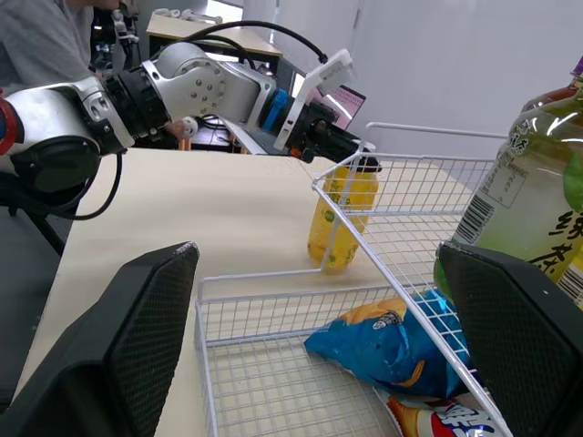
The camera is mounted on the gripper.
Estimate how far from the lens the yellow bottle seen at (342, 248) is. 45.3 centimetres
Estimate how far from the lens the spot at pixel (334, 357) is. 34.0 centimetres
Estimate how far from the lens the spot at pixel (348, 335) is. 31.6 centimetres
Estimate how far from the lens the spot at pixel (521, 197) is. 18.1 centimetres
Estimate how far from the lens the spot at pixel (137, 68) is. 34.3 centimetres
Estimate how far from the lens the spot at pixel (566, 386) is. 6.0 centimetres
